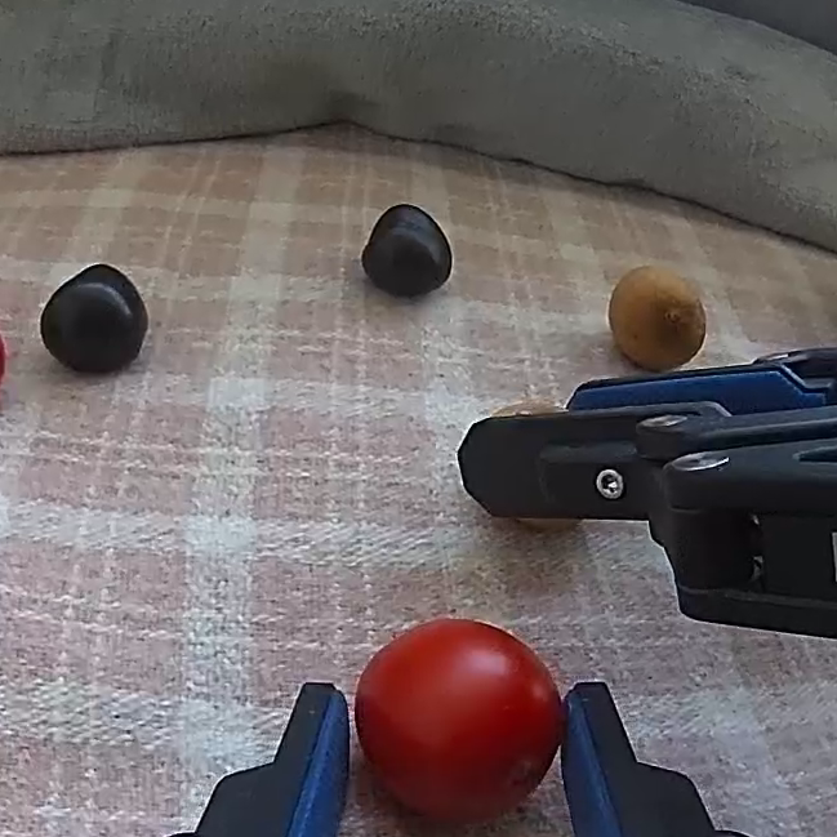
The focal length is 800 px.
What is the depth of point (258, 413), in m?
0.168
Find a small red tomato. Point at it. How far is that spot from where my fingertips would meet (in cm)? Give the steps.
Where the fingertips would meet: pixel (454, 709), depth ≈ 13.1 cm
Small red tomato: pixel (459, 712), depth ≈ 10.9 cm
Forward = object depth - fingertip depth = 10.9 - 13.1 = -2.2 cm
Right of the fingertips ≈ 0.1 cm
Down from the fingertips ≈ -0.5 cm
Straight-line distance = sqrt(forward^2 + right^2 + down^2) = sqrt((-2.2)^2 + 0.1^2 + (-0.5)^2) = 2.3 cm
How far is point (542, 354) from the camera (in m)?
0.206
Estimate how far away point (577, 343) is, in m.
0.213
